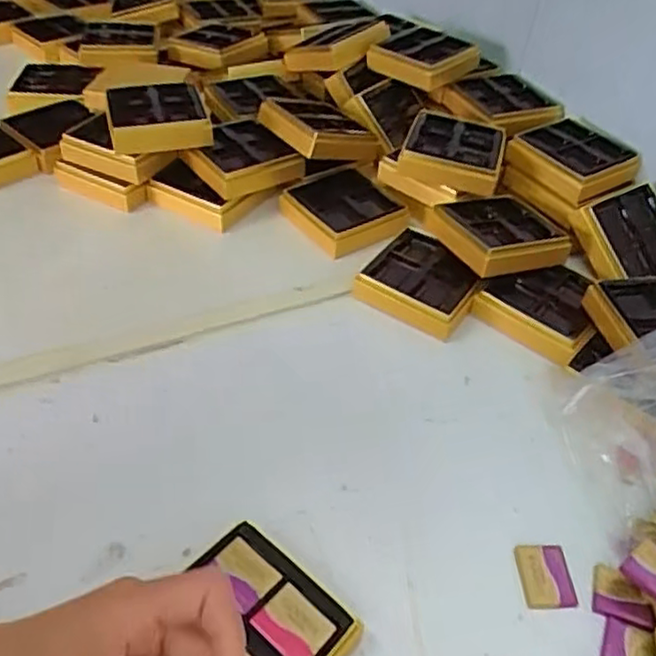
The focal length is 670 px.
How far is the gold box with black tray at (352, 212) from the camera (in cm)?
69.7
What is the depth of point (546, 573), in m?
0.43
